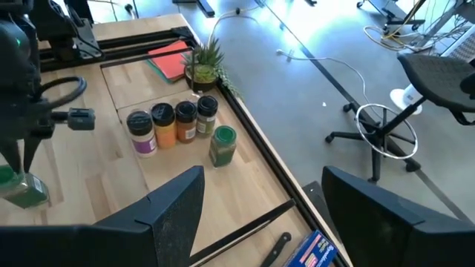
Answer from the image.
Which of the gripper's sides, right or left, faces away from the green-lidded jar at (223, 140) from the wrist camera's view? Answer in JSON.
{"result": "right"}

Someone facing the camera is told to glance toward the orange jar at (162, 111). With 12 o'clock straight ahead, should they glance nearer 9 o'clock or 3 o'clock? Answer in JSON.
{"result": "3 o'clock"}

